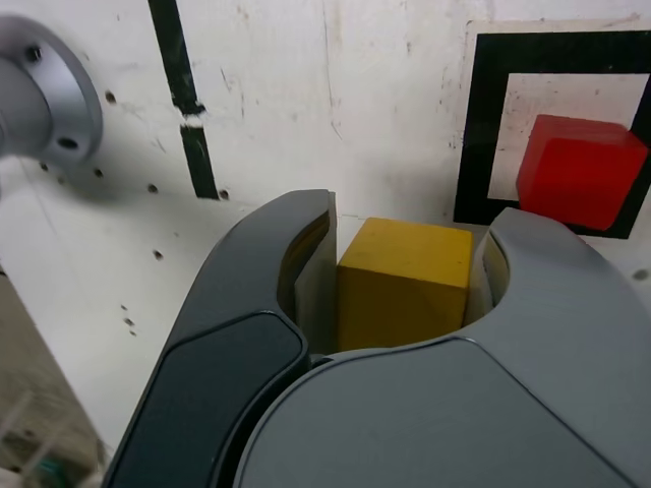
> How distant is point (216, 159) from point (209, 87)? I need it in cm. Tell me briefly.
That's roughly 4.8 cm.
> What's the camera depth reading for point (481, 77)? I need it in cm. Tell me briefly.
Depth: 20.4 cm.
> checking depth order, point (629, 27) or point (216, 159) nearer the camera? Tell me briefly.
Point (629, 27) is in front.
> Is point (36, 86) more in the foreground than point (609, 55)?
No.
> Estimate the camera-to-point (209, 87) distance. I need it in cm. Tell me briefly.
Roughly 25.3 cm.
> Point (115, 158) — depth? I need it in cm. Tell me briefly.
I'd say 30.8 cm.
